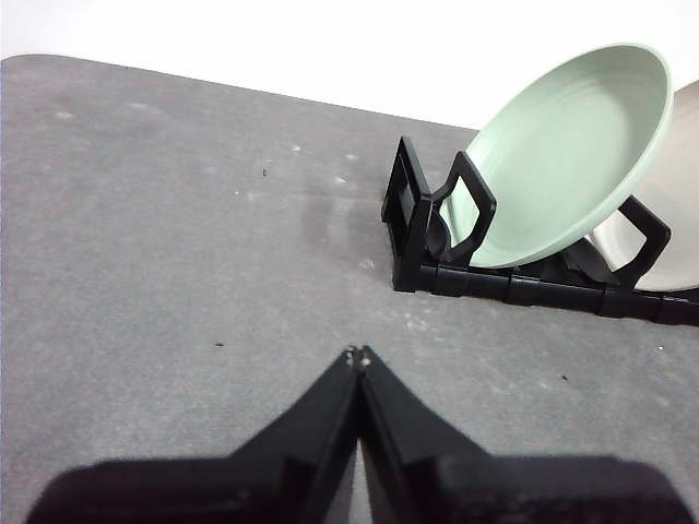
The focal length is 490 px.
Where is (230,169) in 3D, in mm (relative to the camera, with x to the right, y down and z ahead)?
(-122, -89, 477)

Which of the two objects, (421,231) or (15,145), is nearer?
(421,231)

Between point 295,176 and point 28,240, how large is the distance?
238 mm

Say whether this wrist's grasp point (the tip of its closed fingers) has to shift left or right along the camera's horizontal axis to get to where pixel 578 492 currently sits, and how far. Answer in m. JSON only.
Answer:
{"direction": "right", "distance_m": 0.022}

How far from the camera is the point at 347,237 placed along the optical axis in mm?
416

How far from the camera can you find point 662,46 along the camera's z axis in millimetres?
709

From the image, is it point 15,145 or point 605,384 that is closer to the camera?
point 605,384

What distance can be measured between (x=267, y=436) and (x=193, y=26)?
0.698m

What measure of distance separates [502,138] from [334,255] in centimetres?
19.5

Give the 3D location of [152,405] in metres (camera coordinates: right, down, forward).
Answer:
(-0.101, 0.070, 0.245)

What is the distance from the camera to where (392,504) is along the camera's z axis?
0.082 m

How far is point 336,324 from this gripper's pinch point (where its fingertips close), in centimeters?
19.9

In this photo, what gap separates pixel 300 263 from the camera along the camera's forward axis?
0.371 meters

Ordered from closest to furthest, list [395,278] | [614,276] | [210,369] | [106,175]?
[210,369]
[395,278]
[614,276]
[106,175]

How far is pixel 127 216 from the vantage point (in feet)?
1.233

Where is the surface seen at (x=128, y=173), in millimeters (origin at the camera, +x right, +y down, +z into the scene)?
(-198, -78, 431)

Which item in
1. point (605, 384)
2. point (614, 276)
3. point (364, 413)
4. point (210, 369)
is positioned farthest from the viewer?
point (614, 276)

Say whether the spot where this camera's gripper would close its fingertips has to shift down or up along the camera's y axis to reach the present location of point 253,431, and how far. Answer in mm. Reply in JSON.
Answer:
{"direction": "down", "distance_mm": 54}

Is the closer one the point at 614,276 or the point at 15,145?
the point at 614,276

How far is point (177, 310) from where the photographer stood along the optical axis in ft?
0.995

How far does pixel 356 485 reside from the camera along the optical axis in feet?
0.767

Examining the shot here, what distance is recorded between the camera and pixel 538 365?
327mm

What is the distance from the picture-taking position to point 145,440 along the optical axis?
229 mm

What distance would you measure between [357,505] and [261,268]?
7.17 inches

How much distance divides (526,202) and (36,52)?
65.9 cm

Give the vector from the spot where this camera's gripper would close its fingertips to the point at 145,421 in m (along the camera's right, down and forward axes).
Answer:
(-0.102, 0.046, 0.114)

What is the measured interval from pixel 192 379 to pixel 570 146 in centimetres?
32.1
